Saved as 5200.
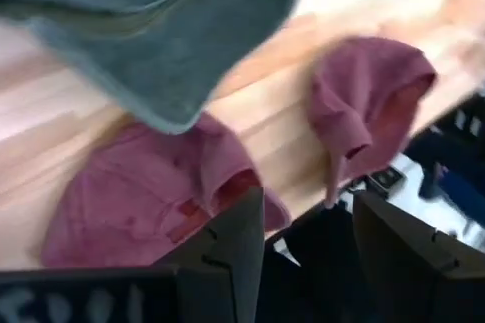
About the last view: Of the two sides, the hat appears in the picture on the right.
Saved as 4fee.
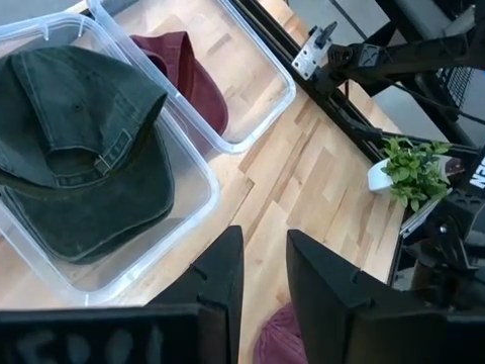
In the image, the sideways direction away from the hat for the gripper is right.
